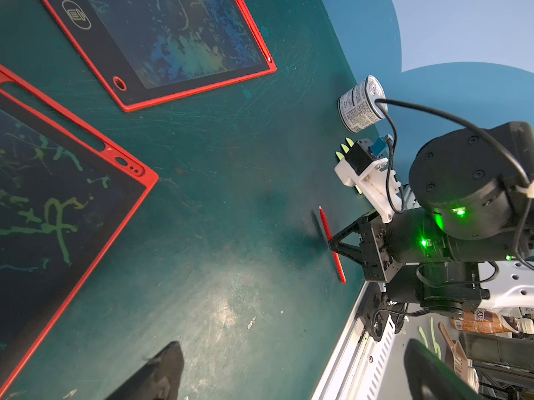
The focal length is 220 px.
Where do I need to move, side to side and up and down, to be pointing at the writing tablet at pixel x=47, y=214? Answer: 6.5 in to the left / 0.8 in up
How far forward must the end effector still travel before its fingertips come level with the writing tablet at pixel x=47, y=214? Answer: 2.8 in
